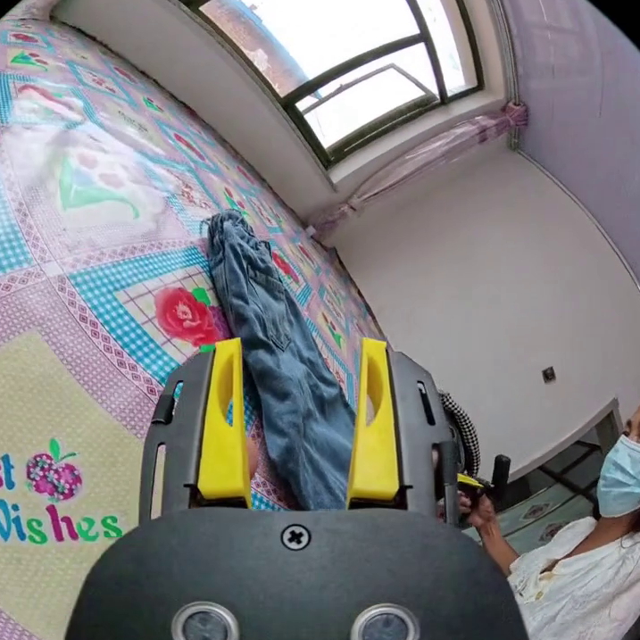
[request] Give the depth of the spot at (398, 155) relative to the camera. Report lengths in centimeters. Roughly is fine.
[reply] About 177 cm
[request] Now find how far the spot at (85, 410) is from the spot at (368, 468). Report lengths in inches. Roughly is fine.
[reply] About 7 in
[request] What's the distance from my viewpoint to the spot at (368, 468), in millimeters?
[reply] About 64 mm
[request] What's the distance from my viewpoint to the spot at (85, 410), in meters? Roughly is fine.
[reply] About 0.12 m
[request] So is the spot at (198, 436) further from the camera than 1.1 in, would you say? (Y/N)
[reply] Y
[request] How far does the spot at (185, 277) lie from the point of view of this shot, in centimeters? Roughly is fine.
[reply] About 33 cm
